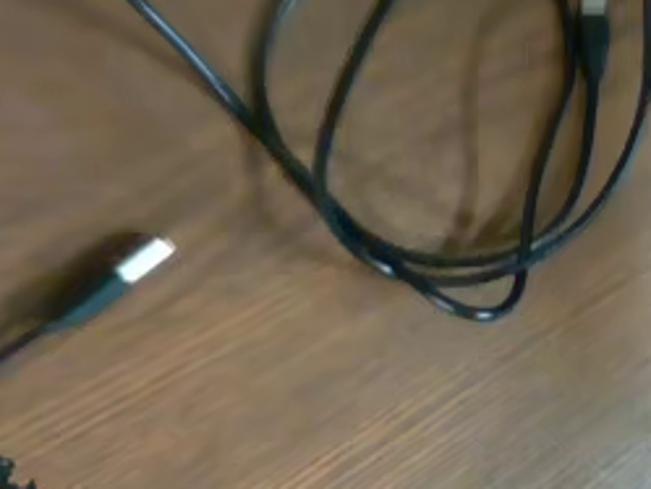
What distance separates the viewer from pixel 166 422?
22.6cm

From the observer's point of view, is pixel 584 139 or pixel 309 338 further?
pixel 584 139

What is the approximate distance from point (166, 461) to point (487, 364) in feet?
0.299

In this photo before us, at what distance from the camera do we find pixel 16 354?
221 mm

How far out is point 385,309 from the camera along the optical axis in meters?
0.240

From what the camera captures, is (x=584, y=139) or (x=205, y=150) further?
(x=584, y=139)

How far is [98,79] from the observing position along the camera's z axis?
0.233 m

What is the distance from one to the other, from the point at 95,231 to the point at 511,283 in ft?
0.378

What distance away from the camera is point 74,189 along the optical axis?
0.749 feet

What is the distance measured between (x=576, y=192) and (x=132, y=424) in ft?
0.467

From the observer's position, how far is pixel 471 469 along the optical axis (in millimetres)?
240

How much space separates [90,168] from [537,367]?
135 millimetres

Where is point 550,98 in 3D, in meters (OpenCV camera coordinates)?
(0.070, -0.046, 0.259)

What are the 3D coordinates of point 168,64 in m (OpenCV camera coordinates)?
(-0.040, -0.048, 0.237)

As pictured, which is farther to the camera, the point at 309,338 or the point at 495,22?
the point at 495,22

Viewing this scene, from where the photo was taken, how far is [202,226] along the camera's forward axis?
0.233 meters

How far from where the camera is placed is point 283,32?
0.244 metres

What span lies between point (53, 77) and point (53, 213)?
35 mm

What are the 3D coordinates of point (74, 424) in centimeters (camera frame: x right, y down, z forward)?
(-6.0, 4.4, 22.2)

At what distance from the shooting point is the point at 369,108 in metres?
0.246

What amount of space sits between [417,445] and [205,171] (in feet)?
0.311
